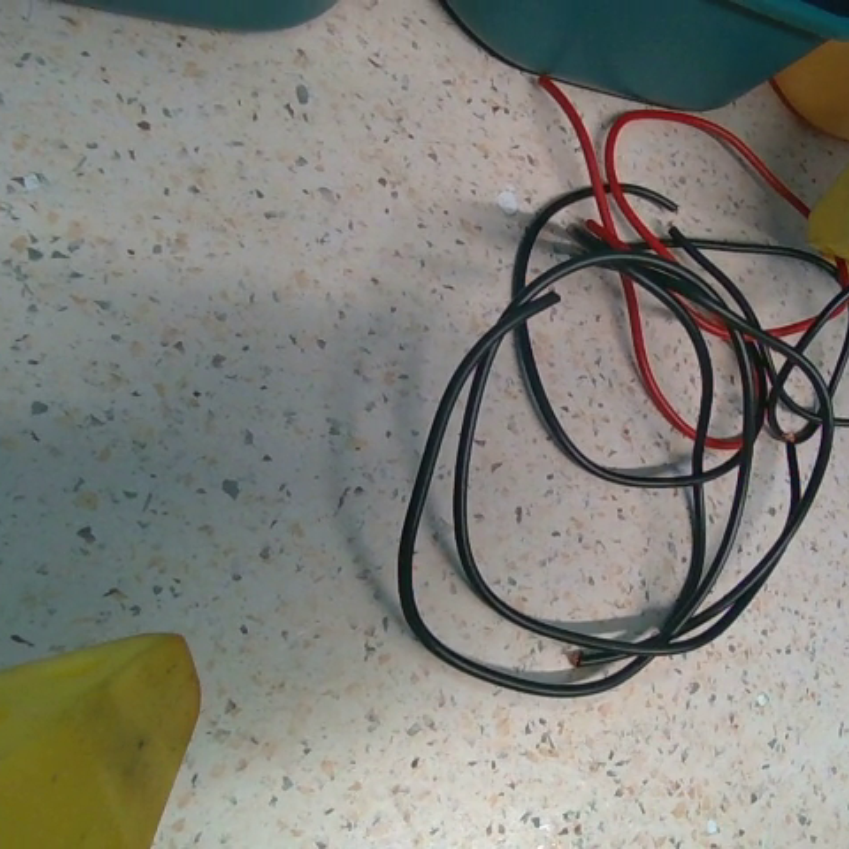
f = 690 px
(1) In this wrist-cam shot, is the teal bin at (680,53) on the left or the right side of the fingers?
Solution: Right
(2) Give me the depth of the teal bin at (680,53). Report lengths in millimetres.
Solution: About 213 millimeters
(3) How far is the teal bin at (680,53) displaced vertically from the end effector's aim, in the end effector frame? Report lengths in millimetres.
Solution: Up by 79 millimeters
